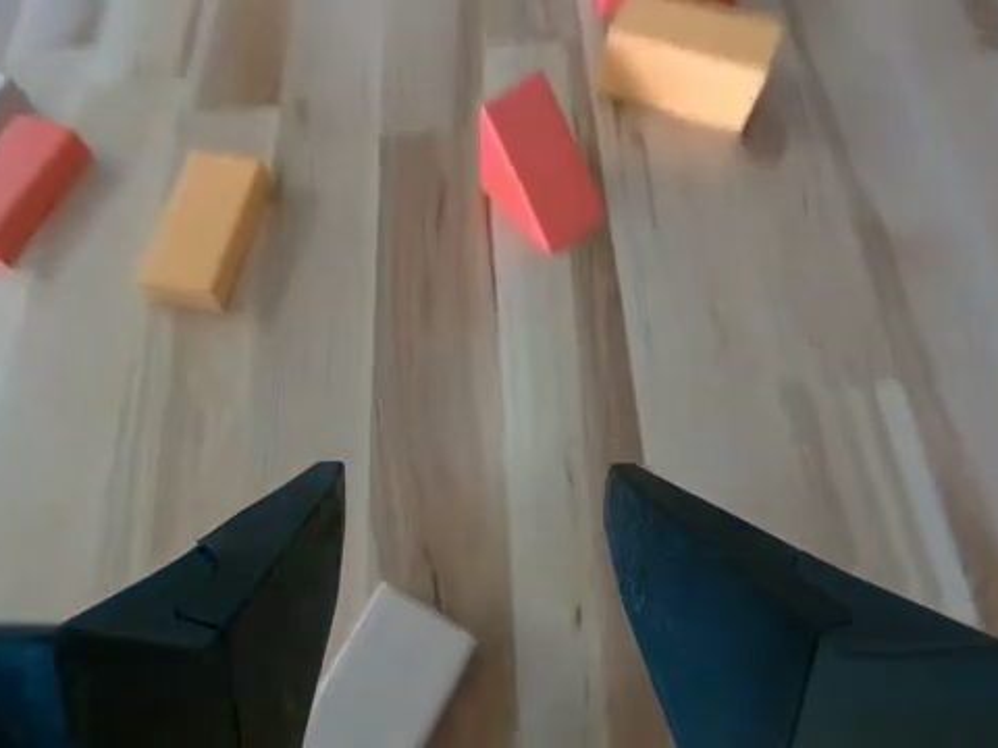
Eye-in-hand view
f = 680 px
(1) If the tan block seen at (691,50) were slid straight up to the top edge of the photo, would it still be in the right half?
Solution: yes
(2) If the camera rolled a half turn around its lens axis, which side of the image would the orange block seen at (1,204) be on, right or left?
Solution: right
(3) If the tan block seen at (691,50) were nudged slightly to the left in the image, would the gap between it and the orange block seen at (1,204) in the photo shrink?
Solution: yes
